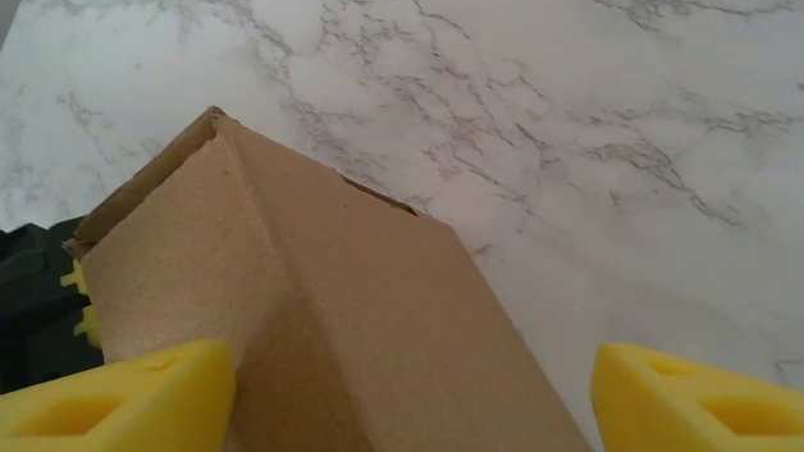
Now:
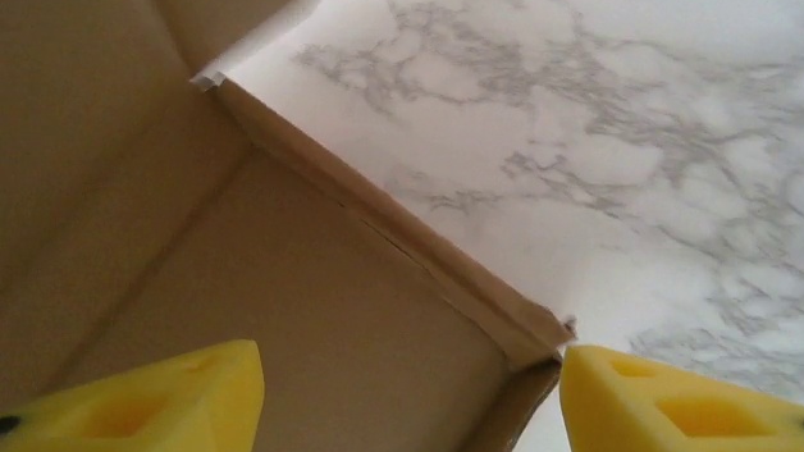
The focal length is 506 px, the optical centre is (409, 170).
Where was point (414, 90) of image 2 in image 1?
[687, 3]
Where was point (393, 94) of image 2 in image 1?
[662, 9]
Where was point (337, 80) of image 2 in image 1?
out of view
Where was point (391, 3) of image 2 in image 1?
out of view
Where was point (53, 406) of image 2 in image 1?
on the gripper
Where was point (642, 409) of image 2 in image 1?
on the gripper
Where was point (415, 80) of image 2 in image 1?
out of view
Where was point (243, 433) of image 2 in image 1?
on the gripper
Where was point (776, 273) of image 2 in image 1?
out of view
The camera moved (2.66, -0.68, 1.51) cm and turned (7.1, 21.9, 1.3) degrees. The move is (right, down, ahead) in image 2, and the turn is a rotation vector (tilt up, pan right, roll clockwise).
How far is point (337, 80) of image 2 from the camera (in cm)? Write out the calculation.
Same point in image 1: out of view, so can't triangulate
Depth ≈ 24.7 cm
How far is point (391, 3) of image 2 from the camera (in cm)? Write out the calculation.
Same point in image 1: out of view, so can't triangulate
Depth ≈ 25.7 cm
